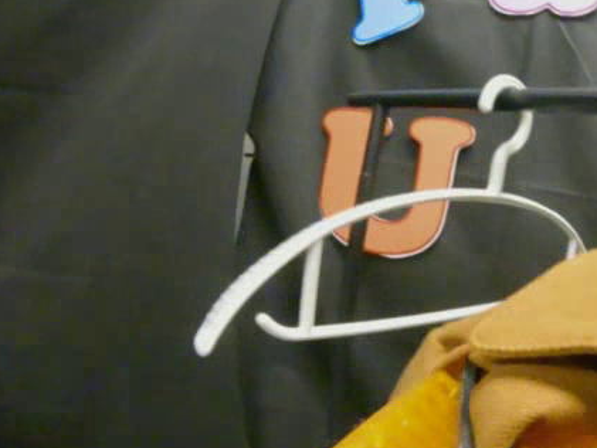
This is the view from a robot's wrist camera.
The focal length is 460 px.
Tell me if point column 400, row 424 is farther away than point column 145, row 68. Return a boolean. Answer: False
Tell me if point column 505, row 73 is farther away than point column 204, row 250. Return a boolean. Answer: False
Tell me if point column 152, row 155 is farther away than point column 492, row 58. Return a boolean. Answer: True
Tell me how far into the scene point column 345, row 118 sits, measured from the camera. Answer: Roughly 85.6 centimetres.
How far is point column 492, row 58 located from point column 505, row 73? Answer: Roughly 3.9 centimetres.
